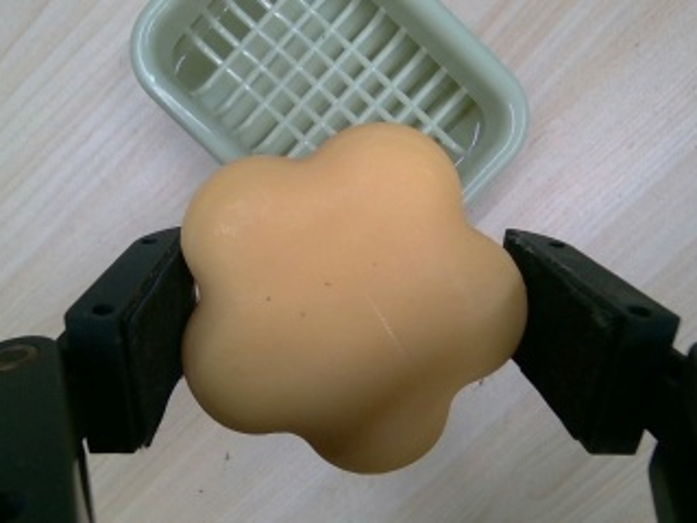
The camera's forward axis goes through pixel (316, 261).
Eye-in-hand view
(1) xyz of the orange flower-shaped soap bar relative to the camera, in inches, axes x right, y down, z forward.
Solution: (0.3, 0.3, 3.1)
